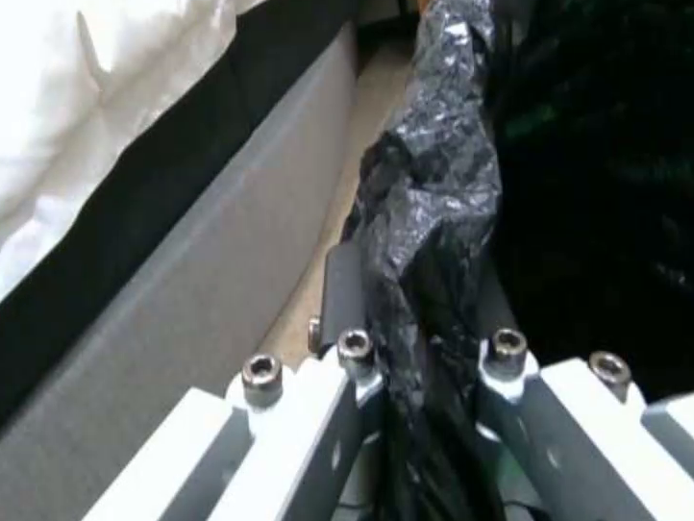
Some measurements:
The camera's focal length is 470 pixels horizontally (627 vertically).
1. distance camera the surface at [229, 290]
23.6 inches
2. What's the depth of the surface at [188, 269] in this frame?
21.1 inches
3. the depth at the surface at [111, 218]?
17.9 inches
